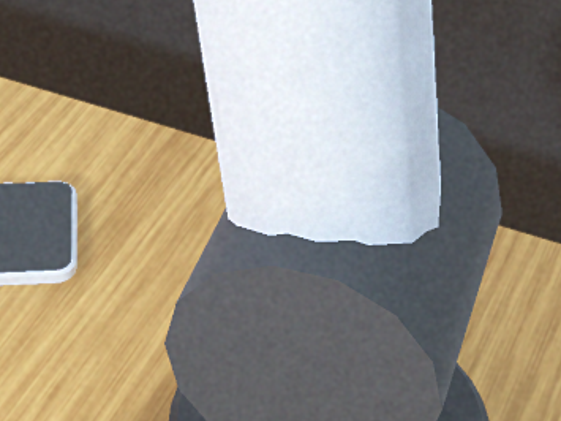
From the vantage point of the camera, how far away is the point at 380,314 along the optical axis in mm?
544

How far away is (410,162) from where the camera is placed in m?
0.547

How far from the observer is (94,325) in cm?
76.0

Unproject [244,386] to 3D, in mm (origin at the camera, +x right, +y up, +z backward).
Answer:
(-14, -66, -589)

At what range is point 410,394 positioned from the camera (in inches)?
22.23

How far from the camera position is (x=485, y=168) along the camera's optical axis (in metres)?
0.628

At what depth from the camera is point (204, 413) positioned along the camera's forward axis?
60.6cm

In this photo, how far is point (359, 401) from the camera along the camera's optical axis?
22.63 inches

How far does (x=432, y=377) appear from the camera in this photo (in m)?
0.556

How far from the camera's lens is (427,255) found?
571 mm
